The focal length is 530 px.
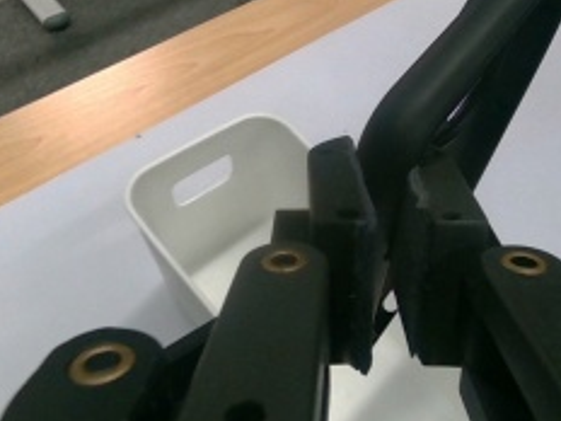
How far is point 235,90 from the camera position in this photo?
1.441 feet

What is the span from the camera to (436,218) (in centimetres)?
8.5

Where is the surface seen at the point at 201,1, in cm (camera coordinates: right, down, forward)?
(-22.4, -61.1, 159.1)

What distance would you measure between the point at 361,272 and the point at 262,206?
0.266m

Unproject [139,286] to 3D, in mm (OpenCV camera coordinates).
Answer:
(-88, 49, 343)

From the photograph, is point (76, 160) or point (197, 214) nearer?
point (197, 214)

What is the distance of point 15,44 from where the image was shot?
1466 mm

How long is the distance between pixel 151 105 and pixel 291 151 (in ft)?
0.666

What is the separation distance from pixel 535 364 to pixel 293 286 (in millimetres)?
34

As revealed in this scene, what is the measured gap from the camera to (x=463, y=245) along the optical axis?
3.30 inches

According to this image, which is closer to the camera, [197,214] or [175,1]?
[197,214]

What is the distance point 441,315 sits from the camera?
0.089 metres

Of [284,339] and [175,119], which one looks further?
[175,119]

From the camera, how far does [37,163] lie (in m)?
0.426

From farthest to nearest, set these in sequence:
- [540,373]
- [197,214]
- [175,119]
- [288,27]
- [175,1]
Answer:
1. [175,1]
2. [288,27]
3. [175,119]
4. [197,214]
5. [540,373]

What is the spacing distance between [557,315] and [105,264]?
1.062ft

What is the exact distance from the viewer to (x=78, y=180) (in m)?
0.390

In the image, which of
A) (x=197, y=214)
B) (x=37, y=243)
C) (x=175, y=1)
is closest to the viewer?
(x=197, y=214)

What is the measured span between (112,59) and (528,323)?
151.2 centimetres

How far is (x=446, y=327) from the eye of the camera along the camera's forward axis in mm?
89

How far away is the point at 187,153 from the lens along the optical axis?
286 millimetres

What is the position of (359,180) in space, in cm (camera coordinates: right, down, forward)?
(1.5, -0.6, 9.8)

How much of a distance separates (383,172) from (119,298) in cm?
27.2
